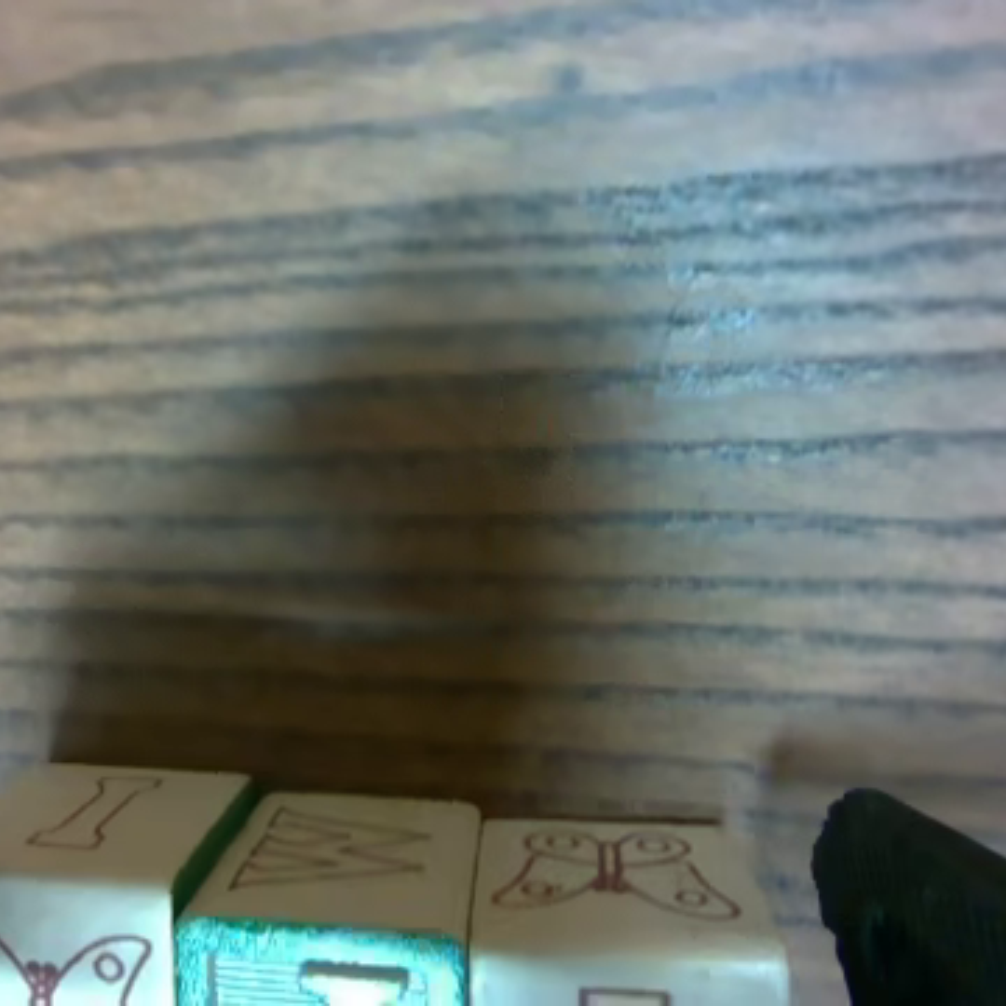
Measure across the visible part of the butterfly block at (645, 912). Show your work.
Real size ≈ 2.8 cm
Endpoints: (473, 912), (767, 912)
Size in pixels = 767 - 473 = 294 px
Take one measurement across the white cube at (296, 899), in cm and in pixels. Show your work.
Real size ≈ 2.7 cm
Endpoints: (194, 899), (468, 899)
Size in pixels = 468 - 194 = 274 px
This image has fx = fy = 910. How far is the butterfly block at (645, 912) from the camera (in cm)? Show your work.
Depth = focal length * real size / size in pixels = 910 * 2.8 / 294 = 8.7 cm
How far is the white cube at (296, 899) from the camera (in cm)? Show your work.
Depth = focal length * real size / size in pixels = 910 * 2.7 / 274 = 9.0 cm
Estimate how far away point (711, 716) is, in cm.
11.2
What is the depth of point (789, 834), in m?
0.112
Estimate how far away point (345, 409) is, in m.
0.115
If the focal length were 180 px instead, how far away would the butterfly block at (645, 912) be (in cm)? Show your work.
Depth = focal length * real size / size in pixels = 180 * 2.8 / 294 = 1.7 cm
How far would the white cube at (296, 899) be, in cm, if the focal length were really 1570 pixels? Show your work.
Depth = focal length * real size / size in pixels = 1570 * 2.7 / 274 = 15.5 cm
